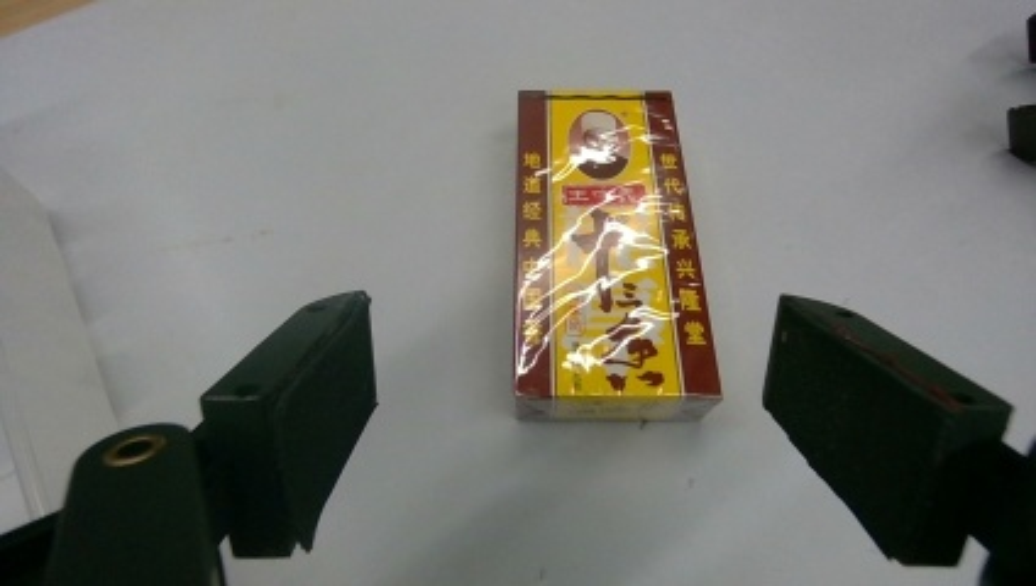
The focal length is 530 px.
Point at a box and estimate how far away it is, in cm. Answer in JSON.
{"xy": [614, 325], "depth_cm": 15.6}
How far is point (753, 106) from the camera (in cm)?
22.9
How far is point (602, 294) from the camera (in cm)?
16.0
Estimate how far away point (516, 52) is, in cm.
24.4
